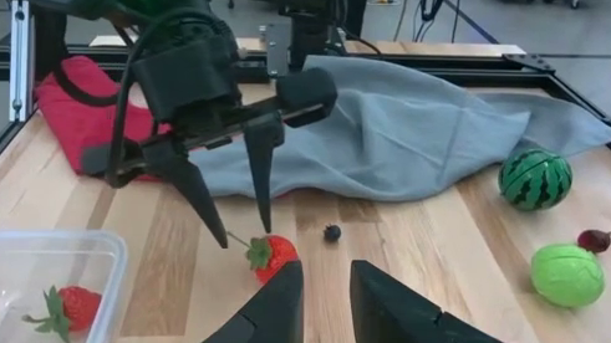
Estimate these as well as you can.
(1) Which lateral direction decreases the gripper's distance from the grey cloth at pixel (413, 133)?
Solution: right
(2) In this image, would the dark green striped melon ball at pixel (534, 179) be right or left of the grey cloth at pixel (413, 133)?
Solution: right
